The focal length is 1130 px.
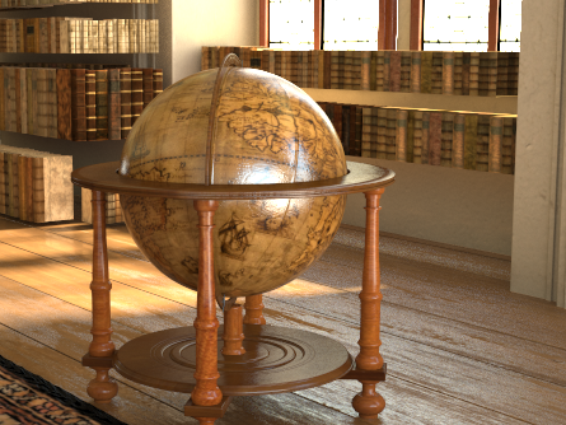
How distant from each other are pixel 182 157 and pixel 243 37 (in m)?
6.23

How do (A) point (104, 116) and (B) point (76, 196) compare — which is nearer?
(A) point (104, 116)

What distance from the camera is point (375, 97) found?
9057 millimetres

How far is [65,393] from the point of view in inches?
185

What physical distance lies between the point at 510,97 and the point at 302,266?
13.4 feet

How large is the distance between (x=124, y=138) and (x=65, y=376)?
4.63m

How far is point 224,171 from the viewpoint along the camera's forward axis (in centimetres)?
403

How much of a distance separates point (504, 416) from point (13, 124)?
677 centimetres

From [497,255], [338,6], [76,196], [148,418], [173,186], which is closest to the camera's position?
[173,186]

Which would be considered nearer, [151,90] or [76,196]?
[151,90]

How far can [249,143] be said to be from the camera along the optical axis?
4061 millimetres

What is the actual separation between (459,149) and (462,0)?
1335 mm

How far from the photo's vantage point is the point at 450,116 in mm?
7548

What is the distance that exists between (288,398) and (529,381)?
3.66 feet

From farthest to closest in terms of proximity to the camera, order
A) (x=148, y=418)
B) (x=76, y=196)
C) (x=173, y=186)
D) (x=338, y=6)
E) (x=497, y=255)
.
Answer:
(x=76, y=196)
(x=338, y=6)
(x=497, y=255)
(x=148, y=418)
(x=173, y=186)

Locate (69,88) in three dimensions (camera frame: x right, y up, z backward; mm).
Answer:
(-1754, 1017, -9193)

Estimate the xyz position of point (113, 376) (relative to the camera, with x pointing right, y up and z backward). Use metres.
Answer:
(-0.76, -0.74, -5.05)

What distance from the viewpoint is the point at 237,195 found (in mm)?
3859

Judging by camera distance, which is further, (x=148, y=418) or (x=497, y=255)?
(x=497, y=255)

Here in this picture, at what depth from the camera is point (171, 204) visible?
4093 mm

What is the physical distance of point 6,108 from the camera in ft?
33.7

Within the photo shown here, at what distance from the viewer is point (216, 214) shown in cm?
405

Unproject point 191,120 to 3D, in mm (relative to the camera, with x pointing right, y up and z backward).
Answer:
(-335, 337, -4114)
